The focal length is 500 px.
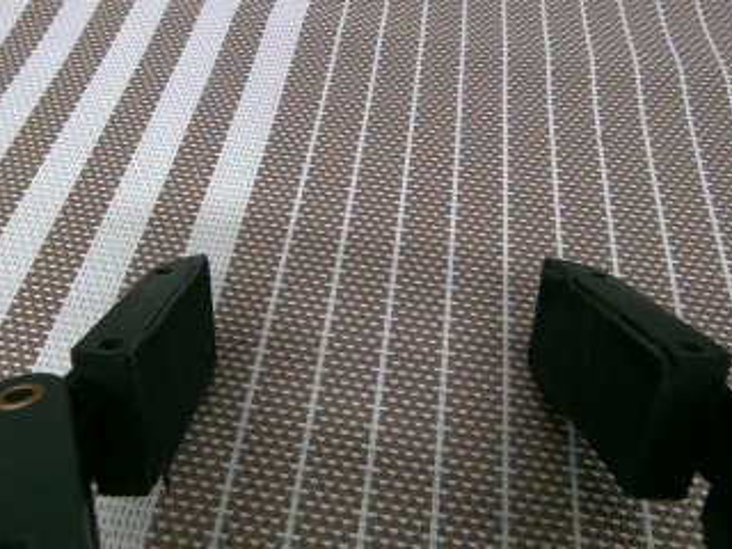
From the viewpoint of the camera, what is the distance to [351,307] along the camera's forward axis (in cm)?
11.0

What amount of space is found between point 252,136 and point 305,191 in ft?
0.079

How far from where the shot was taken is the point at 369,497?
0.091 meters

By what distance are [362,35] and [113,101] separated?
78mm

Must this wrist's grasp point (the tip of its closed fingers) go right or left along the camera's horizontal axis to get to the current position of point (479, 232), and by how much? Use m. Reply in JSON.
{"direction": "right", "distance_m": 0.026}

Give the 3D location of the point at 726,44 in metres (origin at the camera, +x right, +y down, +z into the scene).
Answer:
(0.112, -0.072, 0.163)

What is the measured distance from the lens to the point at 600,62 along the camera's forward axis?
0.155m

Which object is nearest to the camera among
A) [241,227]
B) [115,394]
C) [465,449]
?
[115,394]

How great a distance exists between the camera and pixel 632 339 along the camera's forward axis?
0.068 meters

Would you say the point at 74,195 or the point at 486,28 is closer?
the point at 74,195

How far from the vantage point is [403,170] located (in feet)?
0.426

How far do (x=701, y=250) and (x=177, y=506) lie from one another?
129 millimetres

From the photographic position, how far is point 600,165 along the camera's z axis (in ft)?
0.441

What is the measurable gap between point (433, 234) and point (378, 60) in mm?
64

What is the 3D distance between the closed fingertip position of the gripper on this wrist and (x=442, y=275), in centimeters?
1.8

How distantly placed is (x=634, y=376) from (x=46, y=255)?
120 millimetres

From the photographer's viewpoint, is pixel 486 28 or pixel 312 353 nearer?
pixel 312 353

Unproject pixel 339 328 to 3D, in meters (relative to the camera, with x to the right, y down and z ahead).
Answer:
(-0.006, 0.012, 0.107)

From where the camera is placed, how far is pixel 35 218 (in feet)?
0.381

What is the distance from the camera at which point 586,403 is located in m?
0.078

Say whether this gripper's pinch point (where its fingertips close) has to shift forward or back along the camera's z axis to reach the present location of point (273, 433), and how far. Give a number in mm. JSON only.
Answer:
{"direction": "back", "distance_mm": 17}

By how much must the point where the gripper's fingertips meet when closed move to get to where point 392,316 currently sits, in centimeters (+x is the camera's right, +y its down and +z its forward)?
(0.4, 0.3, -0.3)

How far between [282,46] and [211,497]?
5.02 inches

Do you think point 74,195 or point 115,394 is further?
point 74,195

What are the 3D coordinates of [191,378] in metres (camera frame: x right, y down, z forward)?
(-0.028, 0.017, 0.077)

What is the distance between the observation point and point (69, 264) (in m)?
0.111

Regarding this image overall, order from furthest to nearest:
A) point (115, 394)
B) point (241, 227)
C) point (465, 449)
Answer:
point (241, 227) > point (465, 449) > point (115, 394)
